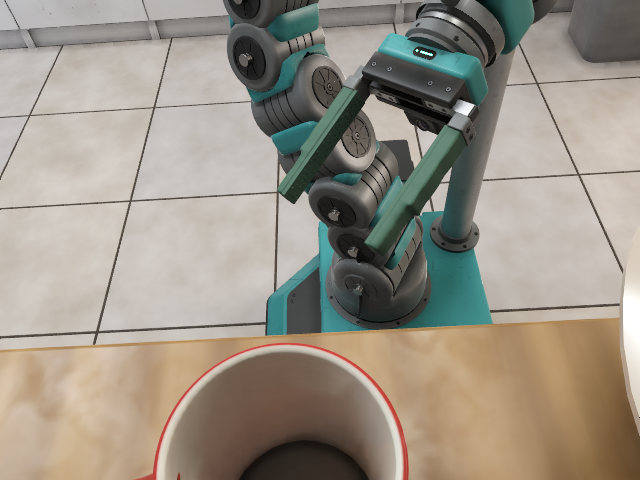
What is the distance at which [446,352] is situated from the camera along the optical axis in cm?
29.3

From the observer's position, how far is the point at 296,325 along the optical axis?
115.2 cm

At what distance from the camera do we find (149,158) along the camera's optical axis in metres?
1.741

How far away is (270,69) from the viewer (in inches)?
26.25

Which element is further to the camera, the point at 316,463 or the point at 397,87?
the point at 397,87

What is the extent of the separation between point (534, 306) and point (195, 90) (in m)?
1.341

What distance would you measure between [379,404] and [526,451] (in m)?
0.120

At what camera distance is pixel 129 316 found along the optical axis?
1.378 m

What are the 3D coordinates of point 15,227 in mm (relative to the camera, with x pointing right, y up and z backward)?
(-883, 36, -1588)

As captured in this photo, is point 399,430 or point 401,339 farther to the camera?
point 401,339

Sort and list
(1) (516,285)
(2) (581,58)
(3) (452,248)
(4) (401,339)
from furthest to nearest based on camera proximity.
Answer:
(2) (581,58) > (1) (516,285) > (3) (452,248) > (4) (401,339)

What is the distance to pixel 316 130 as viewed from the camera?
0.427 metres

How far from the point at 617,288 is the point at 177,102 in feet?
4.860

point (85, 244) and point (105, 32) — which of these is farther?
point (105, 32)

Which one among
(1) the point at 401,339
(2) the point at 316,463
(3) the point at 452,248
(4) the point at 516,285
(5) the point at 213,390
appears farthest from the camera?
(4) the point at 516,285

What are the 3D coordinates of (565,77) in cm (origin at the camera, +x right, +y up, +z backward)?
(84.3, 55.8, -188.0)

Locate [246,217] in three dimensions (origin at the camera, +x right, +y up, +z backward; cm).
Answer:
(-21.0, 6.4, -156.3)

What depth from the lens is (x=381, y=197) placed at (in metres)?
0.763

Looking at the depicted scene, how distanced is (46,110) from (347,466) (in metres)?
2.017

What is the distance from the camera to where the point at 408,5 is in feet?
6.895

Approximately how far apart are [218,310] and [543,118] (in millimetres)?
1187

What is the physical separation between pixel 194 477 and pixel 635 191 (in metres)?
1.650

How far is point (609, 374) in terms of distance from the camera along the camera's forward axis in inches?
11.04
